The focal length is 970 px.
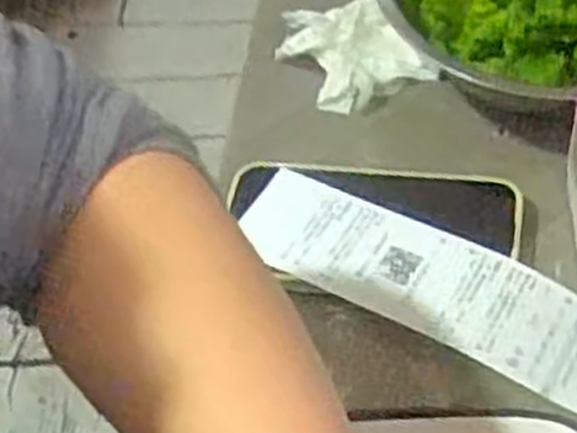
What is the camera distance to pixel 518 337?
442 millimetres

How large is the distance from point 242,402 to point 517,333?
0.198m

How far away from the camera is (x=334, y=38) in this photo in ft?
1.867

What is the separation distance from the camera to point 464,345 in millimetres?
442

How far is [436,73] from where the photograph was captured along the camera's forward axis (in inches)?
21.89

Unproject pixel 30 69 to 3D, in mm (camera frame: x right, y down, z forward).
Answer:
(-75, -43, 323)

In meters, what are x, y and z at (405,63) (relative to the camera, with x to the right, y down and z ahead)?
(0.067, -0.086, 0.558)

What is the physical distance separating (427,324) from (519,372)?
49 mm

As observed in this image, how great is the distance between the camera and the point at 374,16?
1.872ft

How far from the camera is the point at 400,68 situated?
558mm

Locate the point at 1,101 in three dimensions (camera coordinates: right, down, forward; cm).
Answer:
(-8.0, -3.2, 31.2)

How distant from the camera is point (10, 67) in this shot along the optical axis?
319mm

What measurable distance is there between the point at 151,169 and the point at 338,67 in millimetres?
259

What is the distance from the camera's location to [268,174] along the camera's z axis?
52.9 centimetres

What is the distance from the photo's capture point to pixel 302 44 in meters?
0.561

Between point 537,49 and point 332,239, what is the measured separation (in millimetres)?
146
